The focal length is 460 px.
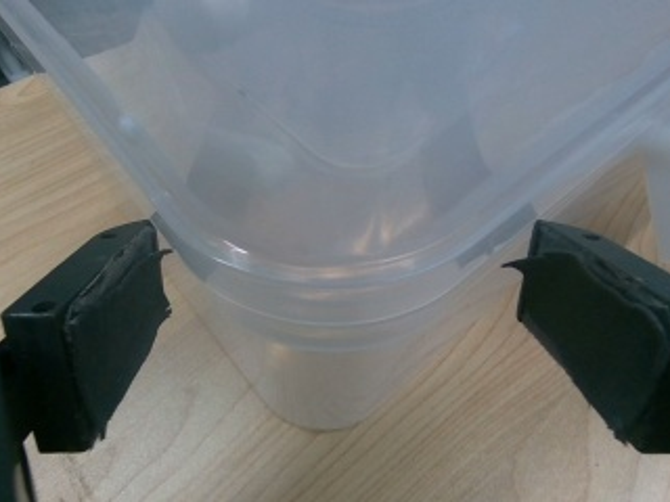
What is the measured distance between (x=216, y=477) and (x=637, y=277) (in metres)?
0.14

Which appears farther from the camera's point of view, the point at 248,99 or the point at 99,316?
the point at 248,99

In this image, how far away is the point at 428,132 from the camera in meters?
0.24

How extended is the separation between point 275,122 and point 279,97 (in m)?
0.02

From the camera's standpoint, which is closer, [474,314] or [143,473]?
[143,473]

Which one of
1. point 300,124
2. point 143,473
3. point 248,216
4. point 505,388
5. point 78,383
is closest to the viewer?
point 78,383

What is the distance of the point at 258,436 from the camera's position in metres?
0.16

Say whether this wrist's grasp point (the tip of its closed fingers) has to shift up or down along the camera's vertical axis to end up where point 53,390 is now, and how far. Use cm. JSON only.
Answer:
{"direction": "down", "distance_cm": 2.0}

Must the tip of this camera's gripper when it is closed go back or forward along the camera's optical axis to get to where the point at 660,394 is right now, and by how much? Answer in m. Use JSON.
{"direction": "back", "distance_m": 0.040}

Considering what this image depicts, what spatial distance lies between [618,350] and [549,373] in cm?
11.1

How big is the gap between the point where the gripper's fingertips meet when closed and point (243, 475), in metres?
0.09

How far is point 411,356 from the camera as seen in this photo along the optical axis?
180 millimetres

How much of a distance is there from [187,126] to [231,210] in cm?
5.7

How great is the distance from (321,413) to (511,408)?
0.07 meters

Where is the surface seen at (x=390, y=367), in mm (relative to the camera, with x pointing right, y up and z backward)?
(21, -45, -177)

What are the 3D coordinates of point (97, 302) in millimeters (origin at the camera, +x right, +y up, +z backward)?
(-39, -9, -73)

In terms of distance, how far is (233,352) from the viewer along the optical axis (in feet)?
0.58

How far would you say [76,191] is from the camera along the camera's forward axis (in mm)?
224

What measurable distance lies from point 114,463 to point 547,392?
160 mm

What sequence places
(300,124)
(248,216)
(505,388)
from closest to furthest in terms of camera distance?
(505,388) → (248,216) → (300,124)

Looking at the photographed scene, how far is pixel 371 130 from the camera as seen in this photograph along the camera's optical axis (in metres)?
0.24

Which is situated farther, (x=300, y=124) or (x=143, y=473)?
(x=300, y=124)

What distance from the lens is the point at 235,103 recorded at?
24.1 centimetres

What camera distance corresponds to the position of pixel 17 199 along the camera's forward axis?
0.722 feet

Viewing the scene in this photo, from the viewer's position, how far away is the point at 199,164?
223 millimetres

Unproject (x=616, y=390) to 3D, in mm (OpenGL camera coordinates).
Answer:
(47, -23, -79)

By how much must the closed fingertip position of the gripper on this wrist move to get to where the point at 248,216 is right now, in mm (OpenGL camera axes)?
(-44, 18, -100)
